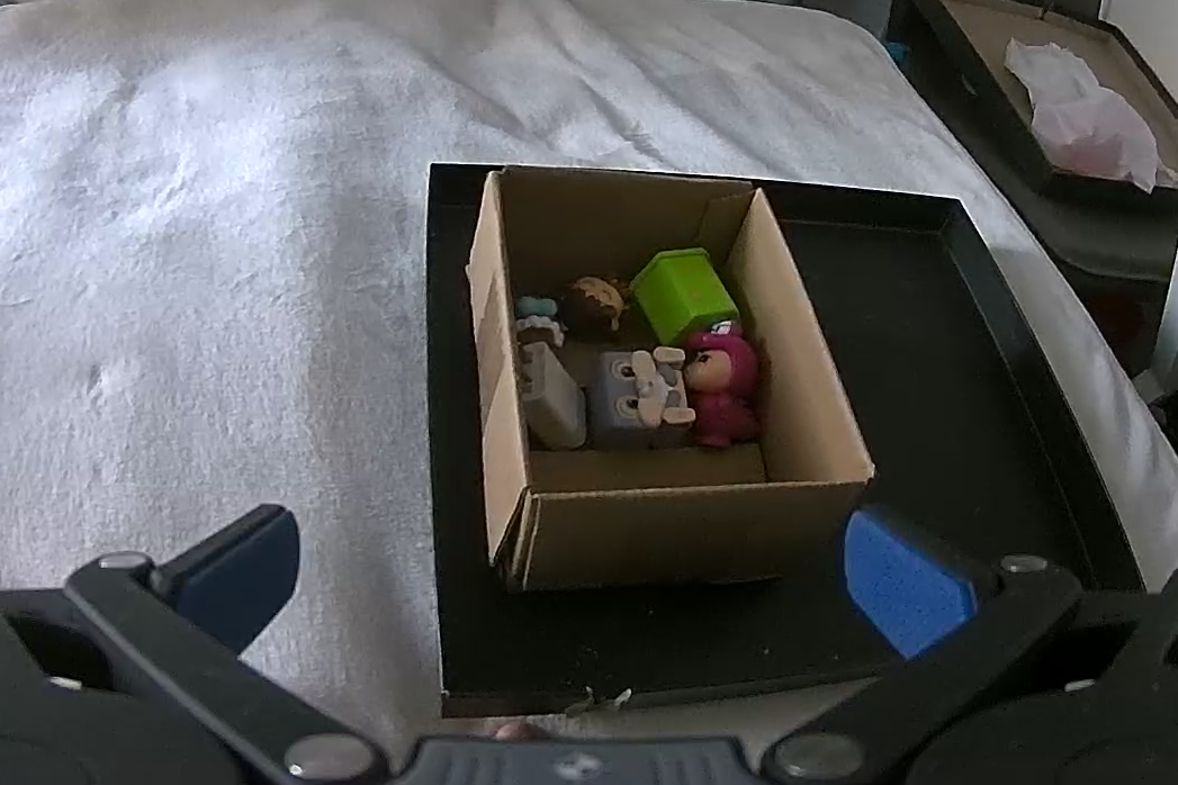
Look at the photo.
The black tray at x=945, y=373, when compared with the grey block toy in the photo, sits on the right.
For the black tray at x=945, y=373 to get to the green cube at x=683, y=295, it must be dragged across the image to the left.
Sliding the open cardboard box at x=675, y=531 over to the black tray at x=945, y=373 would move it in the image in this vertical direction: up.
